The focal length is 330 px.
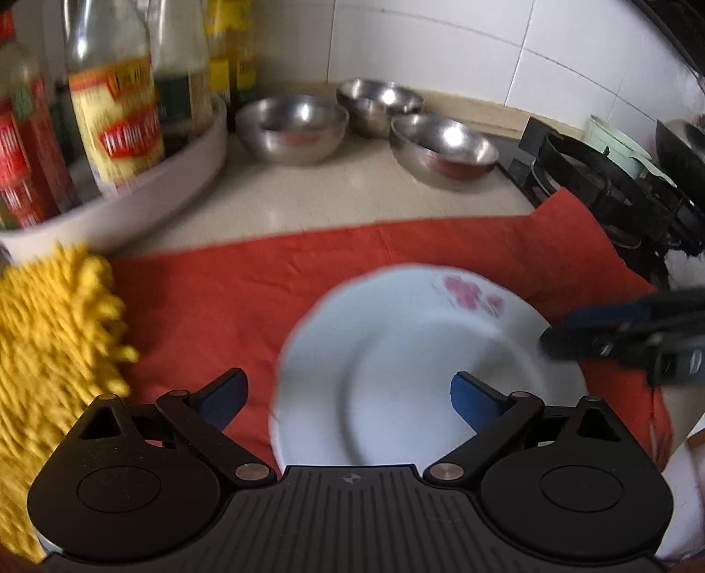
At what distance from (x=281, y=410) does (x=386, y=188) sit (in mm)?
237

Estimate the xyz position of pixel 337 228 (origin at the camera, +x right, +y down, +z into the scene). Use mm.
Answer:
(-11, -54, 259)

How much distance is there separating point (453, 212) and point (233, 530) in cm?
30.8

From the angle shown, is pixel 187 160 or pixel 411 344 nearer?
pixel 411 344

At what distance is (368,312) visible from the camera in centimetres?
18.4

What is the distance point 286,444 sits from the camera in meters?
0.14

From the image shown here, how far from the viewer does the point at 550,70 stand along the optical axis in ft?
1.32

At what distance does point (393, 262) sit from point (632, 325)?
0.17m

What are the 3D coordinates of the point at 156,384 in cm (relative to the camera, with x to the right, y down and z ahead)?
(-11.4, 5.1, 16.4)

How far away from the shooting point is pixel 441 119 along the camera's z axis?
33.3cm

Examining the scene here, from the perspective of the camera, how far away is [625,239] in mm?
297

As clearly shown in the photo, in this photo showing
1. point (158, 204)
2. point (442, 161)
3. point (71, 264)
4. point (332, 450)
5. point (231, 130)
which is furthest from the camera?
point (231, 130)

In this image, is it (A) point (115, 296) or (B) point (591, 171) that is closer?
(A) point (115, 296)

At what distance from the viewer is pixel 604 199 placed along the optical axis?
27.9cm

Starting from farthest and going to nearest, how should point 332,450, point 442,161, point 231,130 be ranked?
point 231,130 > point 442,161 > point 332,450

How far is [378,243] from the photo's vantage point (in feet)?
0.83

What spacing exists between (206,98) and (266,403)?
10.10 inches

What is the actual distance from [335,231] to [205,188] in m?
0.14

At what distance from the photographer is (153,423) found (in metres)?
0.08

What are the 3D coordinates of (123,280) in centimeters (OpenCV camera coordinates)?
(-17.0, -1.2, 20.4)

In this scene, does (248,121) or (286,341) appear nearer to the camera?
(286,341)

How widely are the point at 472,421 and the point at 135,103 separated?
10.45 inches

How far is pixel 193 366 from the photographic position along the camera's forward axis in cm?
17.6
